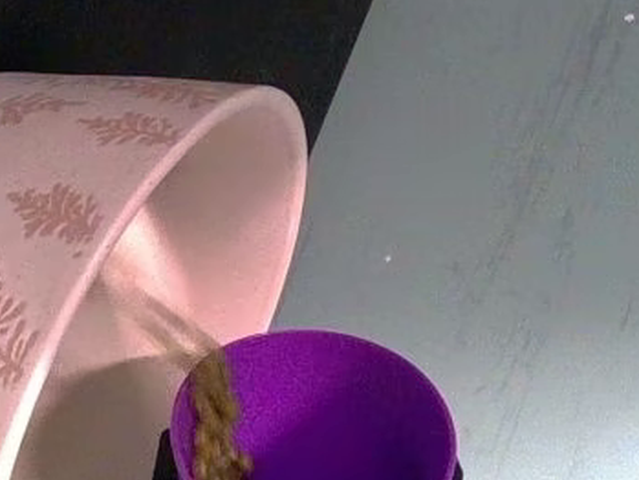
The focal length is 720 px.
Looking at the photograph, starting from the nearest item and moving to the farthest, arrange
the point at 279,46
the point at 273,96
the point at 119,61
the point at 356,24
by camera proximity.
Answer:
the point at 273,96 < the point at 119,61 < the point at 279,46 < the point at 356,24

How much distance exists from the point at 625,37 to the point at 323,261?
38.3cm

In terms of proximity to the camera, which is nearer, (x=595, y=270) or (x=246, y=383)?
(x=246, y=383)

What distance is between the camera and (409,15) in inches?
30.87

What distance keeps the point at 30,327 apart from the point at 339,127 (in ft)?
2.273

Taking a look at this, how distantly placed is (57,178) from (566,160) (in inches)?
27.16

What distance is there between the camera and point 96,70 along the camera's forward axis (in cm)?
22.5

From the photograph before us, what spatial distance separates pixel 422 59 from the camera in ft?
2.552

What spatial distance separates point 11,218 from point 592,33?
2.427 ft

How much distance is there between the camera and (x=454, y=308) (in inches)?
29.64

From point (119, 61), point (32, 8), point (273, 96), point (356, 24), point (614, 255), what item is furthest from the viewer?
point (614, 255)

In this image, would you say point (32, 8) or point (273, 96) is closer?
point (273, 96)

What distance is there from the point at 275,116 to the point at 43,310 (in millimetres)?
82

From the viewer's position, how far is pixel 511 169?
753 millimetres

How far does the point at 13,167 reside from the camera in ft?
0.423

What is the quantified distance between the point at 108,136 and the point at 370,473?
0.314 ft

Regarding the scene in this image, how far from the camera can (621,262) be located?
2.396 ft

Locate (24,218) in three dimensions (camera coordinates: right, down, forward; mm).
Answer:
(-51, -4, 121)

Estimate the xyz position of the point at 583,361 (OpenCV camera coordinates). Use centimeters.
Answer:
(25.3, 11.6, 73.0)

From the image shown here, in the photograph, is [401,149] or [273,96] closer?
[273,96]

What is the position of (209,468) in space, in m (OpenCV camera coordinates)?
(-0.024, 0.049, 0.157)

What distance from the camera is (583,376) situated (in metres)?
0.729

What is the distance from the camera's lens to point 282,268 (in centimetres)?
23.5
